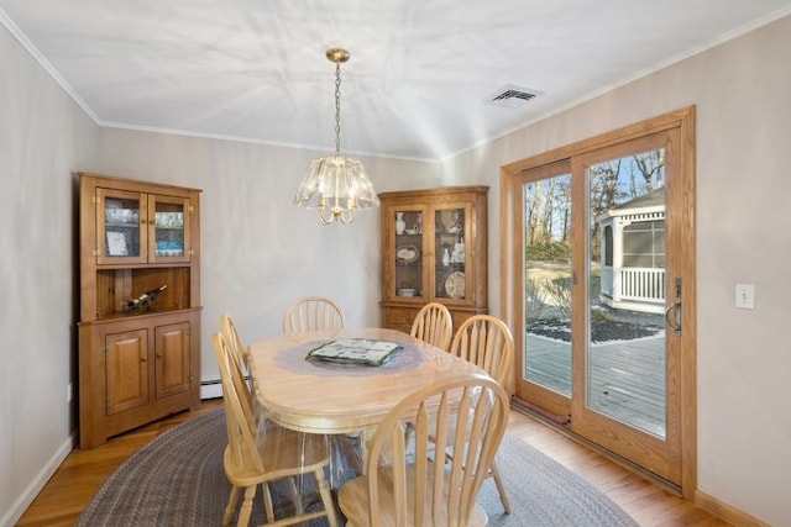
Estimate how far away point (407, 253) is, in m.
4.012
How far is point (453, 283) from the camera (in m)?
3.791
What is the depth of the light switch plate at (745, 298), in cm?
192.3
